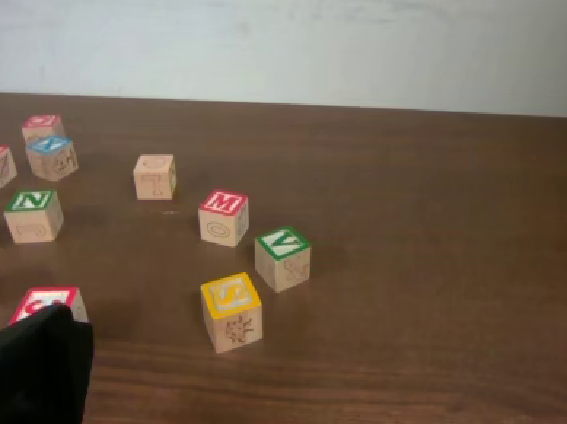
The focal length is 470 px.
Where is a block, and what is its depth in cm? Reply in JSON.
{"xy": [231, 302], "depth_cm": 28.4}
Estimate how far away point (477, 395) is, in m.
0.270
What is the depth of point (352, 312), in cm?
32.1
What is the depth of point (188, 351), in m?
0.288
